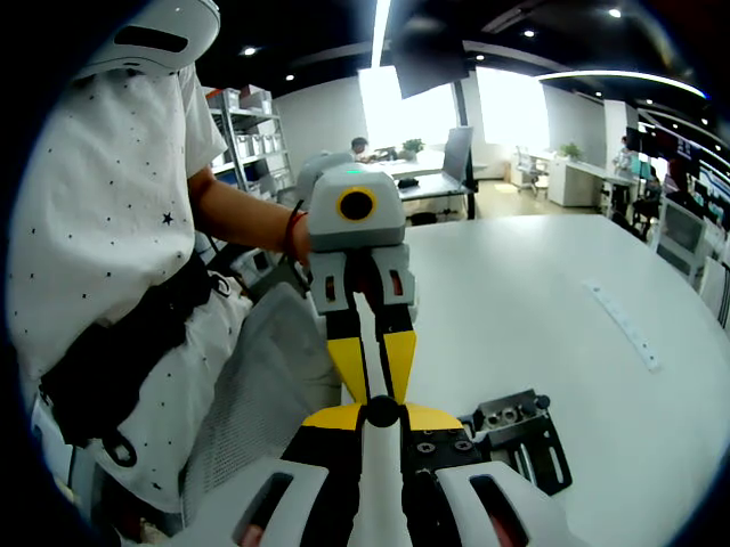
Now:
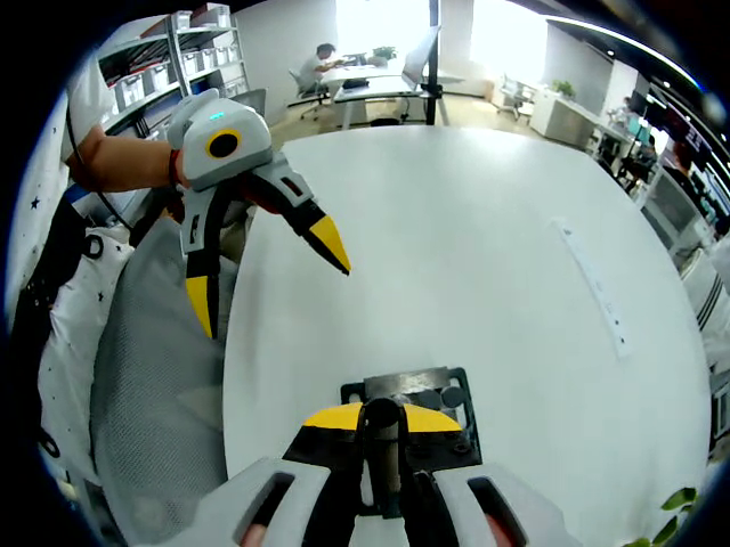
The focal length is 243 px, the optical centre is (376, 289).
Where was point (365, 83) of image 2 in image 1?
[415, 182]
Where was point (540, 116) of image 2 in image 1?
[555, 186]
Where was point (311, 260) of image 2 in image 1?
hidden
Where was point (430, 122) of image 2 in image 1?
[470, 217]
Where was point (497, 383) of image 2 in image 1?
[564, 402]
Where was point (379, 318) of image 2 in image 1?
[474, 370]
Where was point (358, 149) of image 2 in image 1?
[425, 246]
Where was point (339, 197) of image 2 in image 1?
[422, 286]
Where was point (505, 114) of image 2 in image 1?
[525, 192]
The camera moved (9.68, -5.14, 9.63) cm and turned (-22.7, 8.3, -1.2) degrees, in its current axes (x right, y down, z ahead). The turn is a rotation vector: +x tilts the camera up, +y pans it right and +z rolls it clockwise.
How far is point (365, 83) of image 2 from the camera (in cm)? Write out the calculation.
Match in image 1: (415, 182)
Lens distortion: too large to triangulate
Depth by eye ≈ 61.7 cm
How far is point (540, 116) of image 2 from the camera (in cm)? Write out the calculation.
Match in image 1: (555, 186)
Lens distortion: too large to triangulate
Depth by eye ≈ 222.5 cm
